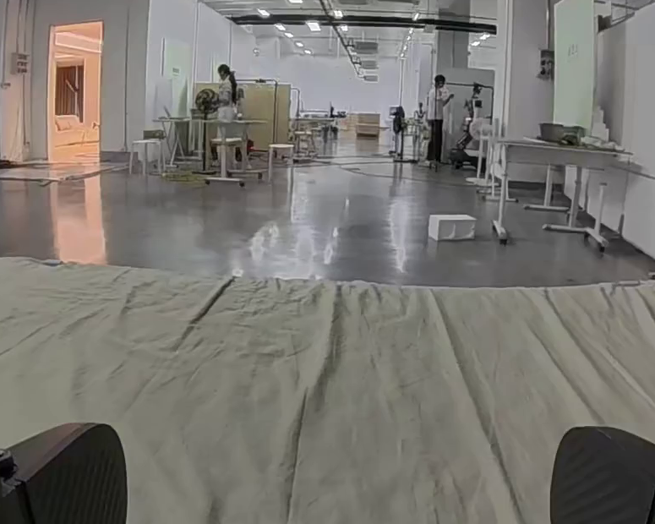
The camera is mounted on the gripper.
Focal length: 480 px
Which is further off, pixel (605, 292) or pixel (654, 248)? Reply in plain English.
Pixel (654, 248), by depth.
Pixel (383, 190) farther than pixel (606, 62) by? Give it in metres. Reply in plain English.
About 1.81 m.
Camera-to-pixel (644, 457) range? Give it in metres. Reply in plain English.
Roughly 0.08 m.
